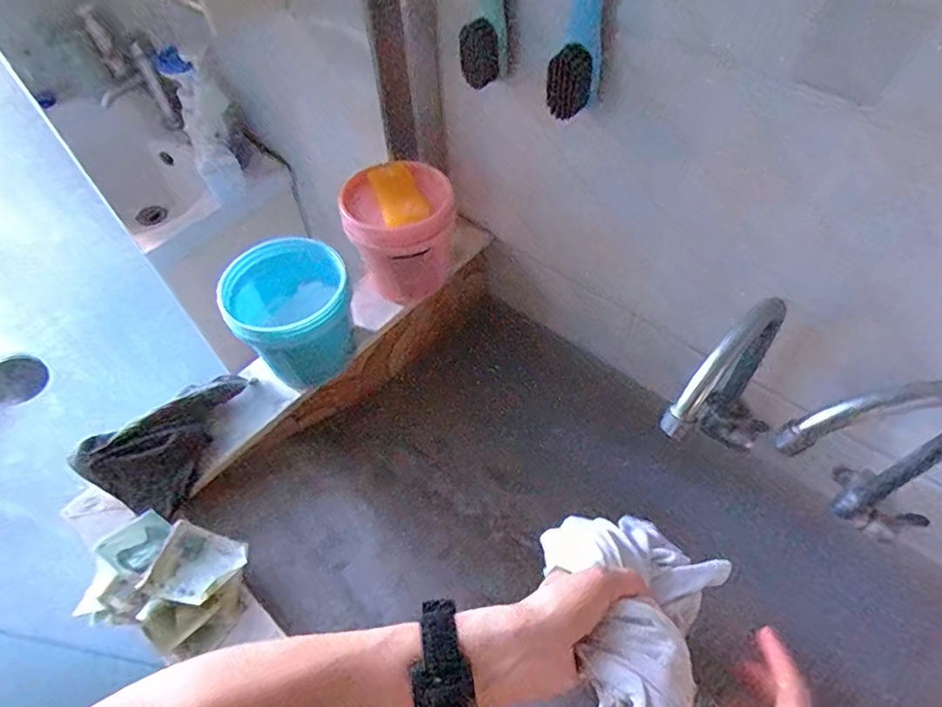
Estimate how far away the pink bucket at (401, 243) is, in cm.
62.7
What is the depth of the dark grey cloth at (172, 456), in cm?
53.3
